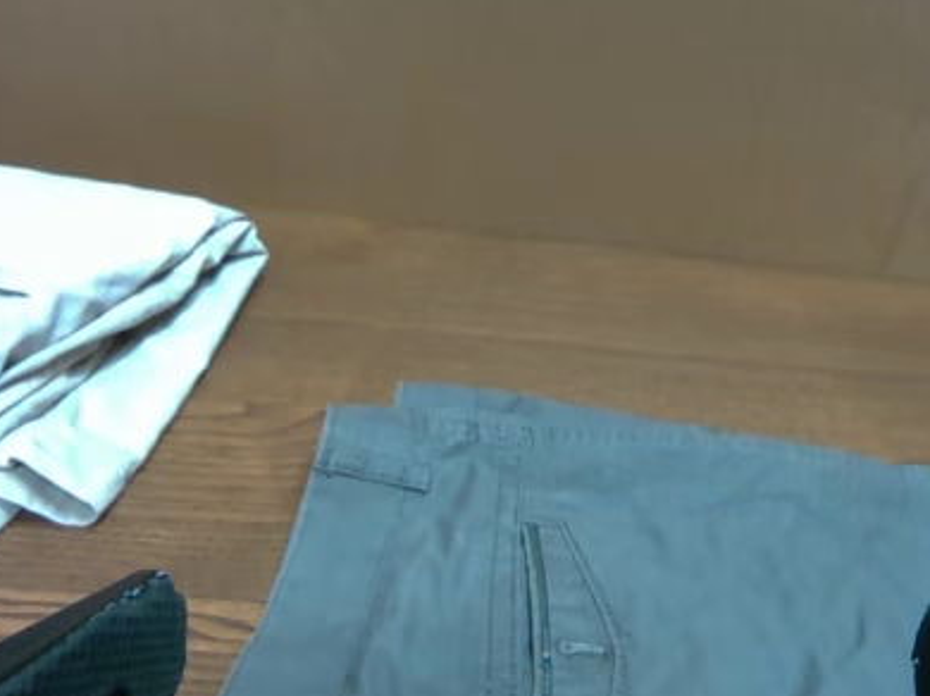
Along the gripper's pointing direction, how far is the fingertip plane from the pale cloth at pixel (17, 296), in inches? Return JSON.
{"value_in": 9.9}

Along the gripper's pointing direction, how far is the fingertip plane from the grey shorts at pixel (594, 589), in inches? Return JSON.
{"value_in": 6.6}

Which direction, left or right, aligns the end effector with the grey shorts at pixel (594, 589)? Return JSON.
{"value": "right"}

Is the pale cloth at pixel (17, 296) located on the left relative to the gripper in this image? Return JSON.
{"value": true}

